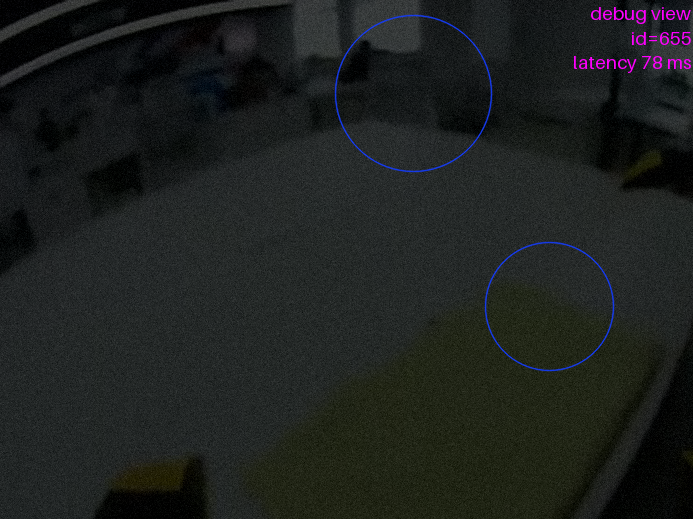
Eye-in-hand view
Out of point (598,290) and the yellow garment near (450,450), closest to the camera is the yellow garment near (450,450).
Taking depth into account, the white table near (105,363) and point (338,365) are 0.316 metres apart.
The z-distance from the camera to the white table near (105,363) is 0.435 metres.
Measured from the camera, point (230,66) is 4.719 metres away.
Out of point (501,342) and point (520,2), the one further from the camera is point (520,2).
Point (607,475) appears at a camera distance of 0.224 metres.
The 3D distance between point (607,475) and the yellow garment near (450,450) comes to 0.131 metres.
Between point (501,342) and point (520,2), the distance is 5.174 metres.
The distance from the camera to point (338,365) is 0.386 metres.
